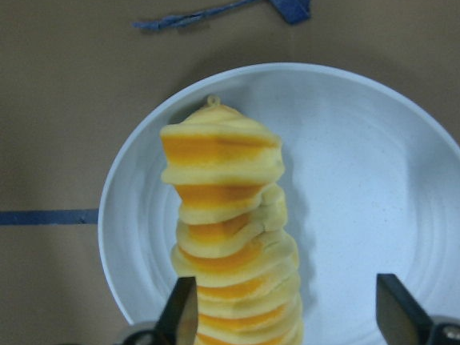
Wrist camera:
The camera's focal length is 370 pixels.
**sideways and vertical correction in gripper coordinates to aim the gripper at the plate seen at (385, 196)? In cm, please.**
Right 5.6 cm; up 3.3 cm

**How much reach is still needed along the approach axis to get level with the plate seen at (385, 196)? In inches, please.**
About 1.6 in

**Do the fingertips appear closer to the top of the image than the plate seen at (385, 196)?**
No

